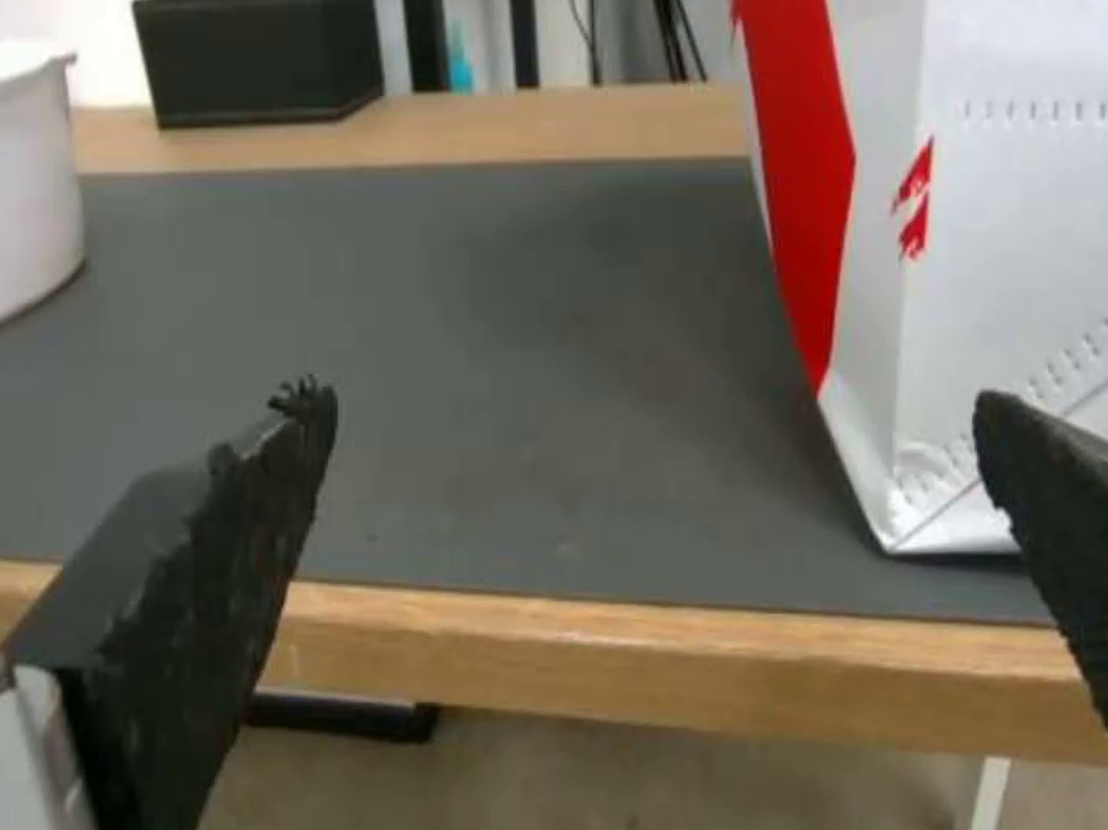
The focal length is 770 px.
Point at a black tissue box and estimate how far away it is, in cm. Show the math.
Pixel: (270, 54)
Opposite edges: (144, 62), (377, 45)
Size in the image = √((377 − 144)² + (62 − 45)²) = 234 px
True size ≈ 22.9 cm
Depth = focal length × true size ÷ size in the image = 770 × 22.9 ÷ 234 = 75.4 cm
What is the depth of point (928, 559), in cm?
25.8
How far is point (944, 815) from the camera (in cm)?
107.8
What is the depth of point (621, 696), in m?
0.258
